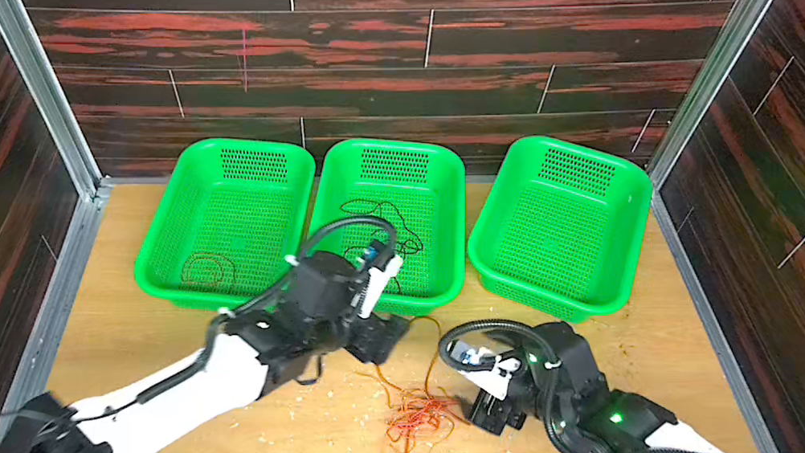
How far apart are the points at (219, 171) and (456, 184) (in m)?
0.473
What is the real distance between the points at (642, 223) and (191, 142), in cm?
84.5
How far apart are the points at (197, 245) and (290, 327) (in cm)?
51.9
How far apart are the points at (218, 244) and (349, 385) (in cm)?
37.5
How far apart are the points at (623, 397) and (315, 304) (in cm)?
34.3
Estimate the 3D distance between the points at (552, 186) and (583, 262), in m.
0.195
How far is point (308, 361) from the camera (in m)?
0.633
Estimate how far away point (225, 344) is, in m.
0.592
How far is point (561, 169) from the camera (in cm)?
117.7
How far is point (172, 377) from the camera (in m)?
0.512
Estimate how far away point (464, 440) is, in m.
0.889
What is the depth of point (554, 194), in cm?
119.3
